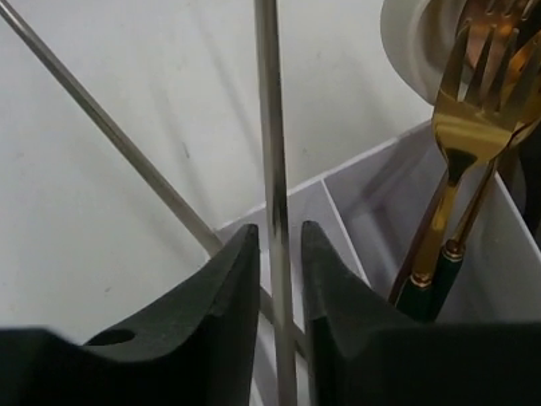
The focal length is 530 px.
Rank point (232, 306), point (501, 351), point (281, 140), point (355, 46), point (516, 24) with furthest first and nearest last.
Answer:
point (355, 46)
point (281, 140)
point (516, 24)
point (232, 306)
point (501, 351)

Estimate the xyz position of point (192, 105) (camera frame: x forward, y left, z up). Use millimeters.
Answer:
(298, 44, 55)

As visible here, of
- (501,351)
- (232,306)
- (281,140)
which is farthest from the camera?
(281,140)

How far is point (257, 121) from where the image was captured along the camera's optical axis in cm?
29.7

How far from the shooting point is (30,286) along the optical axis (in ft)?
0.871

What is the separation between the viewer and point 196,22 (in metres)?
0.314

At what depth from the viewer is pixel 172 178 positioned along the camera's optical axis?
11.21 inches

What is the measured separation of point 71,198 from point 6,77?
84 mm

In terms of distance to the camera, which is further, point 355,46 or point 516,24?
point 355,46

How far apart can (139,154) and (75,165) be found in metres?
0.034

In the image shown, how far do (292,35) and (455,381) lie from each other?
30.4cm

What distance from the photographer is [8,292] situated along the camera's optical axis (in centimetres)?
26.4

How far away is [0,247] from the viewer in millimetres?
270

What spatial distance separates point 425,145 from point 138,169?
6.12 inches

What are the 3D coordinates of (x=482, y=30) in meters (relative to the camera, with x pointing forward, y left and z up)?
(0.143, -0.060, 0.049)

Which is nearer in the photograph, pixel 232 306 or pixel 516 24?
pixel 232 306

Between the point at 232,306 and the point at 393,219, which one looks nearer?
the point at 232,306

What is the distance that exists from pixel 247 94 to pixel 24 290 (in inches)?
6.00

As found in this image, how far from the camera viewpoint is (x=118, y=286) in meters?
0.267

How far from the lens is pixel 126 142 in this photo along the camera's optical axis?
0.948 feet

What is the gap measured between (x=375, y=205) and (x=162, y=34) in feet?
0.527

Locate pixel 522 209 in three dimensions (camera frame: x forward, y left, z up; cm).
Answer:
(20.3, -9.9, -0.3)

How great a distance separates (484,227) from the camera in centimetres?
18.6
